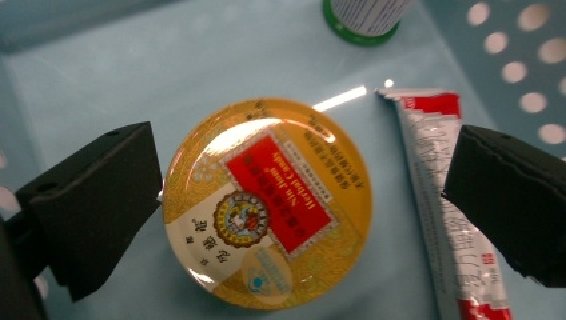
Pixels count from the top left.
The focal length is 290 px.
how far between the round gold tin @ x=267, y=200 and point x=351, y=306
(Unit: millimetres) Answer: Estimated: 59 millimeters.
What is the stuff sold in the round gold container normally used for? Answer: soothing a sore throat
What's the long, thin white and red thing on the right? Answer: It's a slim printed packet or tube, white with red ends.
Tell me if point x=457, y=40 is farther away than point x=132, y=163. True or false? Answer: True.
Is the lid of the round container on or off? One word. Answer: on
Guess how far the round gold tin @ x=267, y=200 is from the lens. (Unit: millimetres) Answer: 96 millimeters from the camera.
